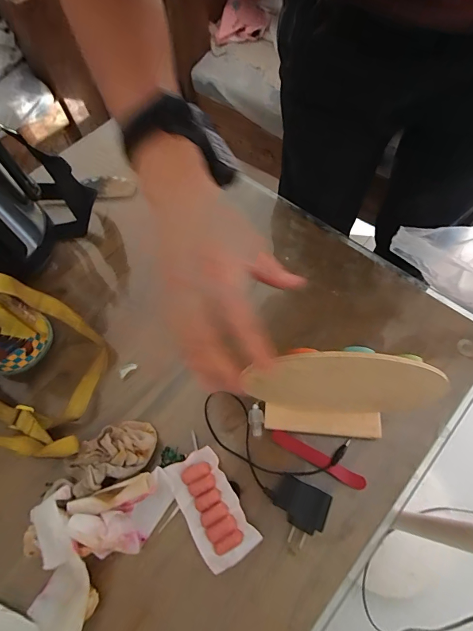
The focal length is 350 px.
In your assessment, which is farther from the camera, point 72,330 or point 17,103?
point 17,103

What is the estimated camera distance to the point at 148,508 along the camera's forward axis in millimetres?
398

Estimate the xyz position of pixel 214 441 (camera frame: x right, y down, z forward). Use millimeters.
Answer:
(-27, 156, 439)

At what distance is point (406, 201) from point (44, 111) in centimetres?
104.9

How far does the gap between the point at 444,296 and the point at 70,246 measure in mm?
600

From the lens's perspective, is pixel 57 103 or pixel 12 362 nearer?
pixel 12 362

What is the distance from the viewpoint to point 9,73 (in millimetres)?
996

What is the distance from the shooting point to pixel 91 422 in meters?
0.466

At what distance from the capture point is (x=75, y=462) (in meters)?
0.415

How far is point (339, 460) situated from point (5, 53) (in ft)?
4.300

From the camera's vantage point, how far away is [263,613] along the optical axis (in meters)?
0.363

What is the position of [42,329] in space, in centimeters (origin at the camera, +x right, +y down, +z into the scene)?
(-26.4, 2.0, 48.0)

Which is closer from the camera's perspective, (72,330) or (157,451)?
(157,451)

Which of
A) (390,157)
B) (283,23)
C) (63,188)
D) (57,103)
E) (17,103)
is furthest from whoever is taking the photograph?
(57,103)

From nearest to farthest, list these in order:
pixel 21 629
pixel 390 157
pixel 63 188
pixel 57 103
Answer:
pixel 21 629
pixel 63 188
pixel 390 157
pixel 57 103

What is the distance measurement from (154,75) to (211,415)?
1.189ft

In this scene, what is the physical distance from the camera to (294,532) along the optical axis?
0.376m

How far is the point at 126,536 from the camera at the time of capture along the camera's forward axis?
0.364m

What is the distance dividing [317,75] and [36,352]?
0.502m

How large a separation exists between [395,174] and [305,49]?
0.952ft

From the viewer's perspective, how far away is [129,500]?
0.382 meters

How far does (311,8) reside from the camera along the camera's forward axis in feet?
1.255

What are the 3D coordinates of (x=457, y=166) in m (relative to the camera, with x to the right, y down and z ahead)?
(0.336, -0.226, 0.536)
